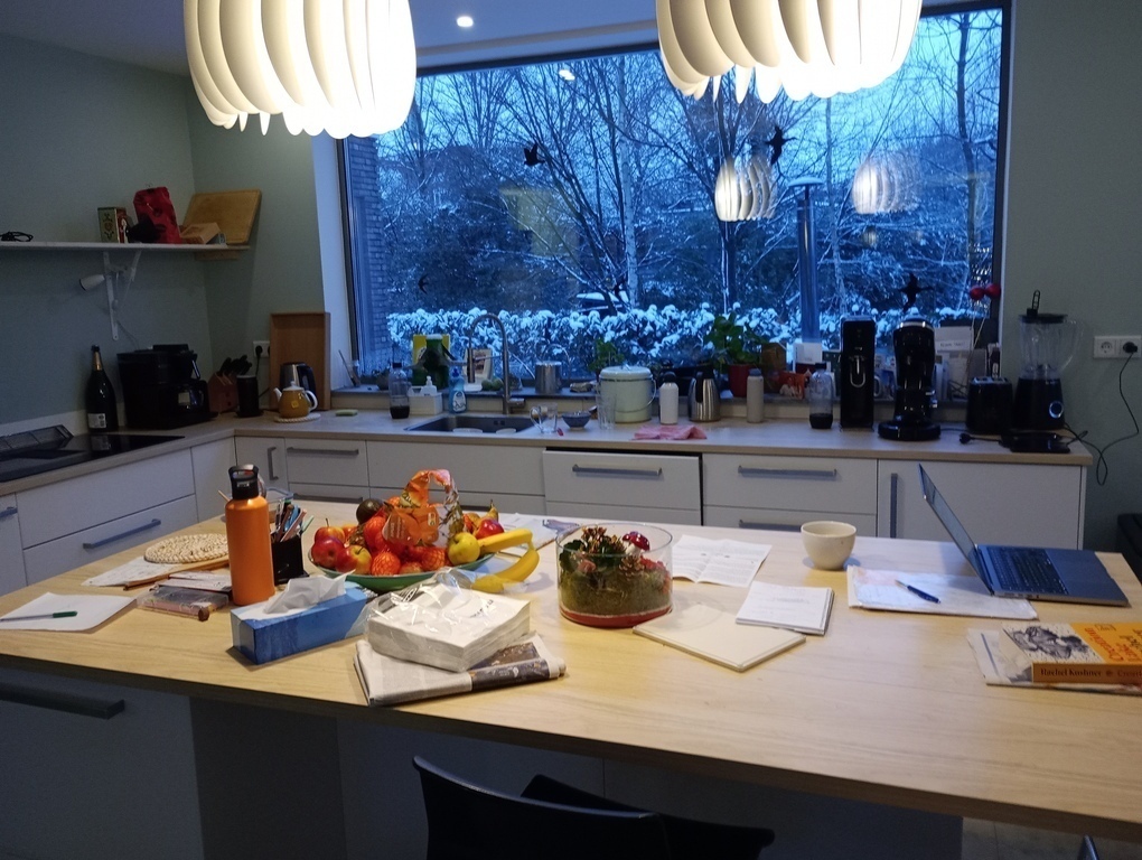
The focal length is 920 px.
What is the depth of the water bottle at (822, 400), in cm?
352.2
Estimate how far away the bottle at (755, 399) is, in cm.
370.9
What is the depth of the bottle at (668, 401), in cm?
374.2
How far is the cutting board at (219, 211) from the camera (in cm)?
451.0
